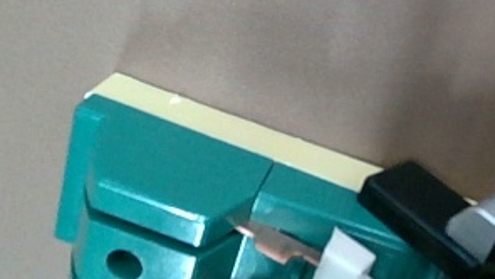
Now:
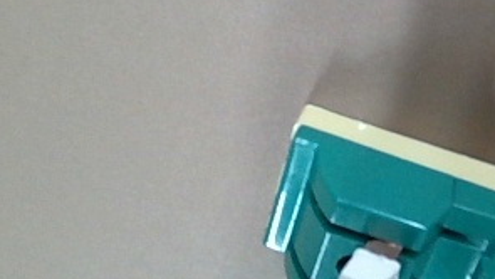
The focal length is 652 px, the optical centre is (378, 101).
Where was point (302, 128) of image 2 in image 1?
[92, 97]
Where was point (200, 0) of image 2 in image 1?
out of view
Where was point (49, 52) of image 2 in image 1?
out of view
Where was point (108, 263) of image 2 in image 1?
out of view
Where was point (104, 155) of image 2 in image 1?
out of view
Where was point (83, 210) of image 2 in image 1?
out of view
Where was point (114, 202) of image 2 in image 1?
out of view
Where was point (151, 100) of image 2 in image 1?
out of view
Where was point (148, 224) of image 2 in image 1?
out of view
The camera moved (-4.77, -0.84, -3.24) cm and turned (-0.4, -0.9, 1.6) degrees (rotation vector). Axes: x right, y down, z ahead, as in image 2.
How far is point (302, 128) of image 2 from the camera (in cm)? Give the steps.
In image 1: (92, 97)
Lens distortion: small
With the camera's turn undone = (92, 97) rotated by (0.4, 0.9, -1.6) degrees = (104, 100)
Shift in x = 104 - 302 = -198 px
Pixels from centre = 104 - 378 = -274 px
Depth = (focal length × move right - pixels from centre × move ahead) / shift = (652 × (-4.77) - (-274) × (-3.24)) / (-198) = (-3110.04 - 887.76) / (-198) = -3997.8 / (-198) = 20.2 cm
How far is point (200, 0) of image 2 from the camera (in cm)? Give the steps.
In image 1: out of view, so can't triangulate
Depth by eye ≈ 20.6 cm
